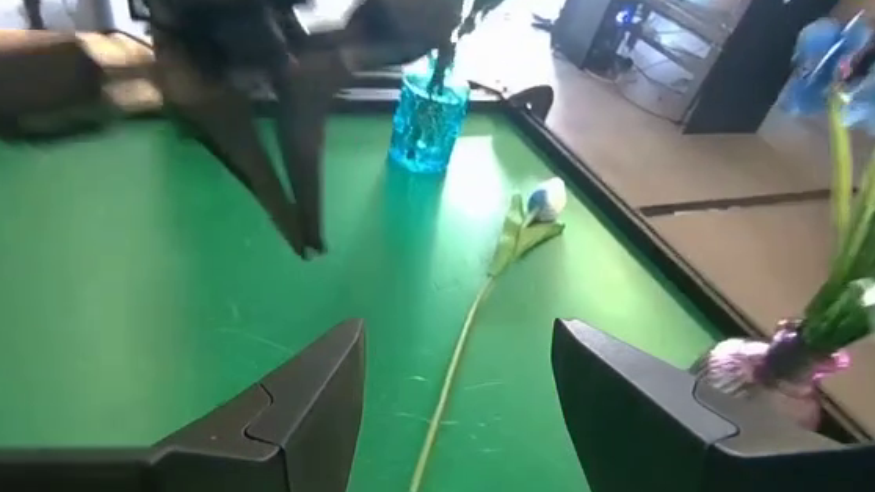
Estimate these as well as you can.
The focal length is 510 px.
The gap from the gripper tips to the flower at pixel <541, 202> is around 15.9 in.
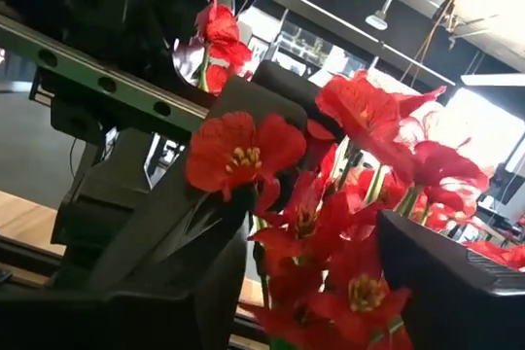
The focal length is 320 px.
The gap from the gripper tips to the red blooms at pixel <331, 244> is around 0.6 in.
